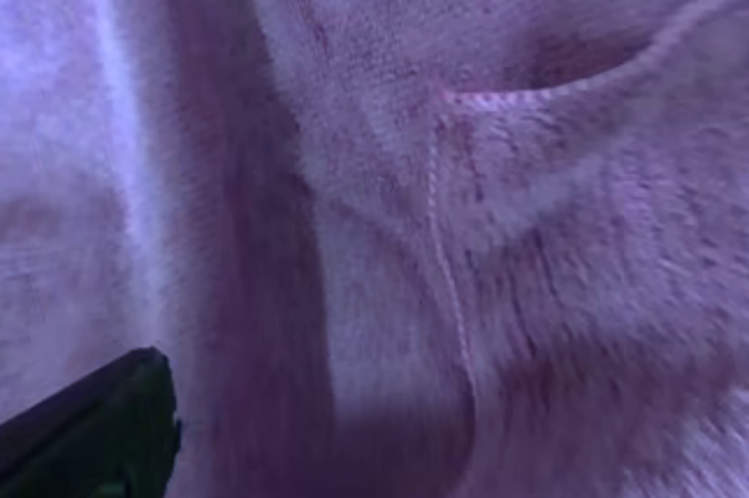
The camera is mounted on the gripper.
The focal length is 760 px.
Is the robot's tool lined up with the purple cloth at pixel (483, 75), allowing 0.04 metres of error? (Y/N)
Y
How far in front of the end effector tip, along its axis, is the purple cloth at pixel (483, 75) (m)?
0.074
